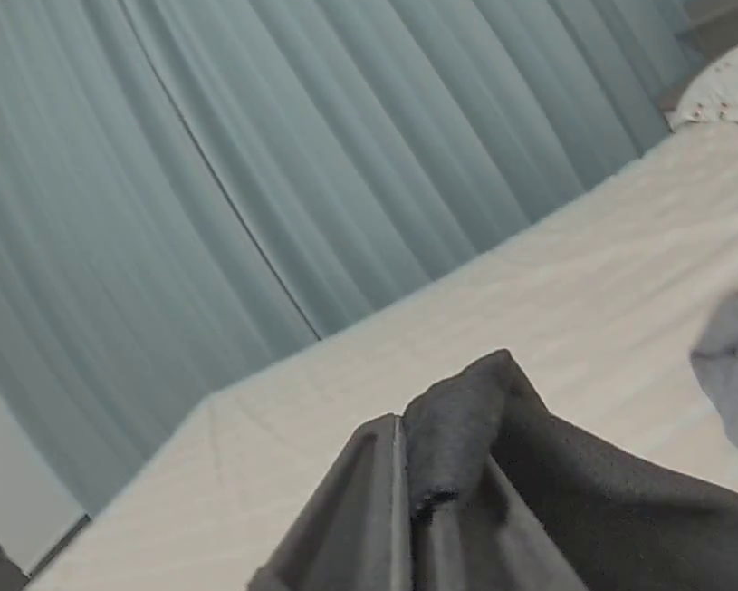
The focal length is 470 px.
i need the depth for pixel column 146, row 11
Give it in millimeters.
1322 mm.
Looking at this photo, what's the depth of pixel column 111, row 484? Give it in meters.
2.076 m.
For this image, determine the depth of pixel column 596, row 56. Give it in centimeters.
120.9 cm.
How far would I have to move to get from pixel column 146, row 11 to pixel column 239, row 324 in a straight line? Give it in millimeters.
1131 mm.
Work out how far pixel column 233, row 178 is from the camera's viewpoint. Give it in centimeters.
147.0 cm.
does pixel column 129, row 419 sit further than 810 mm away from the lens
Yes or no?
Yes.
